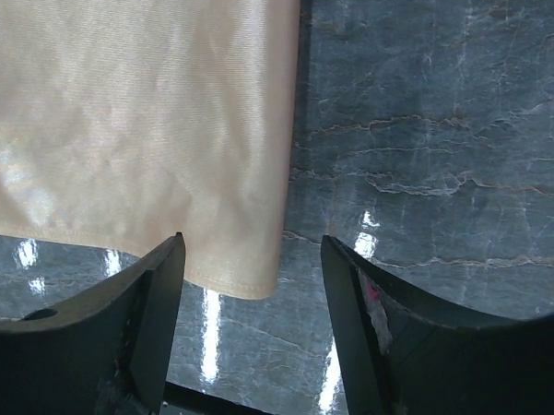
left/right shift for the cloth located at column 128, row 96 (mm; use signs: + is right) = -61
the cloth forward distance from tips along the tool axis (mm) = 72
